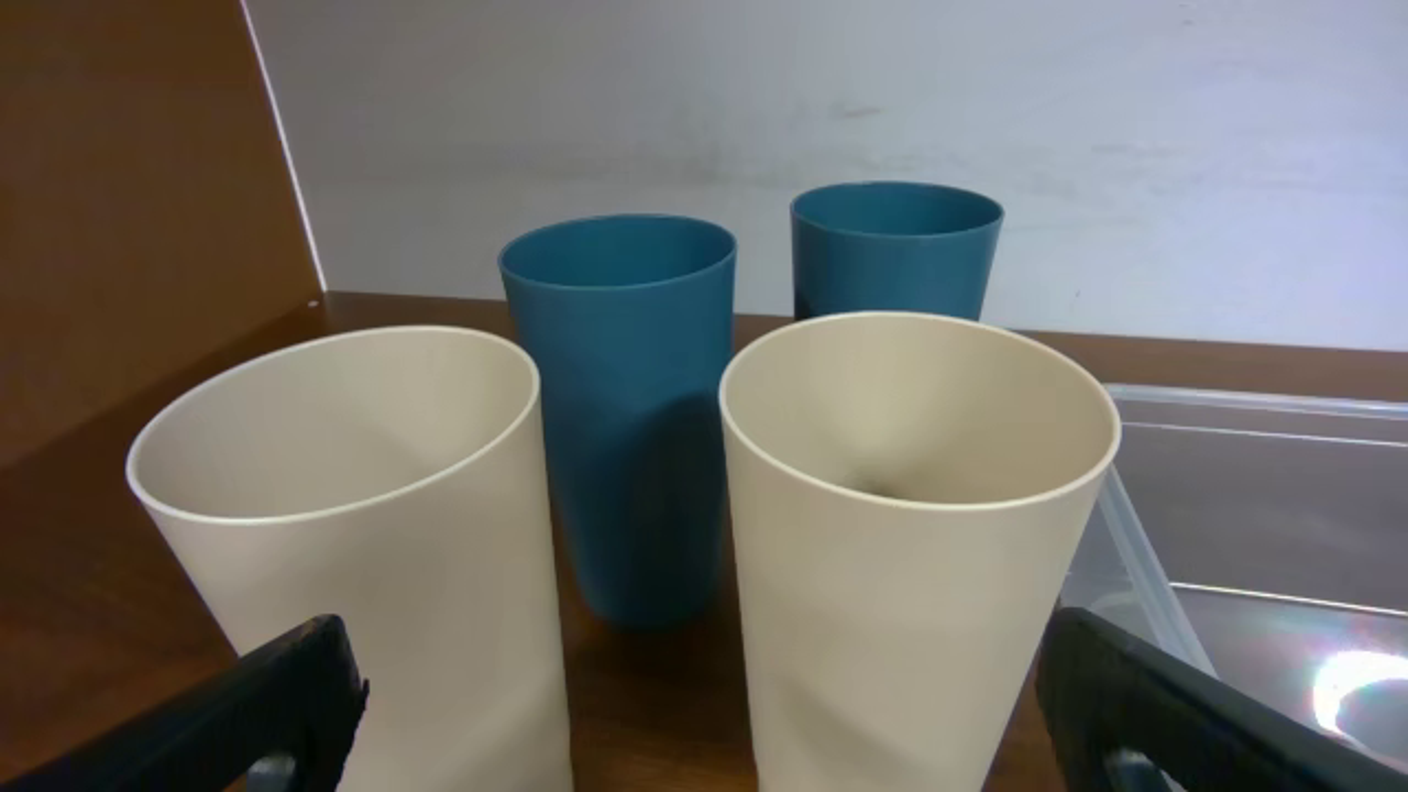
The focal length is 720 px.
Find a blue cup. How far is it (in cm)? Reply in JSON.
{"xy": [628, 474], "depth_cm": 27.4}
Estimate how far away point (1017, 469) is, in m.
0.197
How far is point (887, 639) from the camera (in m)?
0.150
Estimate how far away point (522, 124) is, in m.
0.599
